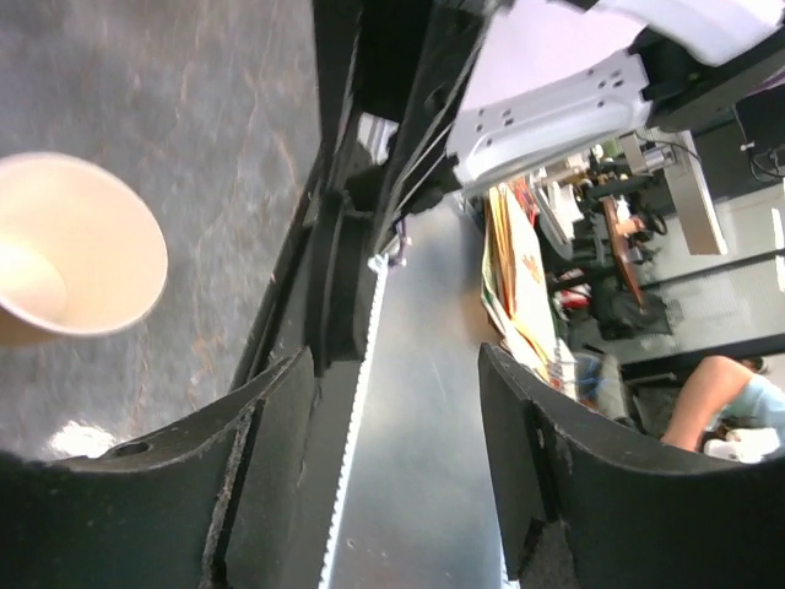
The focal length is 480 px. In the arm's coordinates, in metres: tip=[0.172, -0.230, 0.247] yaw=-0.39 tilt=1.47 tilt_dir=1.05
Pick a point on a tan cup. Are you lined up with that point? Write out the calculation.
Tan cup: pixel (82, 248)
Going straight down, the gripper lands at: (76, 457)
Gap right in the picture ≈ -0.046 m
Gap up in the picture ≈ 0.105 m
Picture right, in the arm's axes = (cos(yaw), sin(yaw)) = (cos(-0.39), sin(-0.39)) = (0.925, -0.380)
Picture up, in the arm's axes = (-sin(yaw), cos(yaw)) = (0.380, 0.925)
Move = gap right × picture right + gap up × picture up = -0.046 × (0.925, -0.380) + 0.105 × (0.380, 0.925) = (-0.003, 0.115) m
Target = tip + move = (0.172, -0.230) + (-0.003, 0.115) = (0.169, -0.115) m
Length of the move = √((-0.003)² + 0.115²) = 0.115 m
Lined up (within 0.02 m)? 0.115 ≥ 0.02, so no
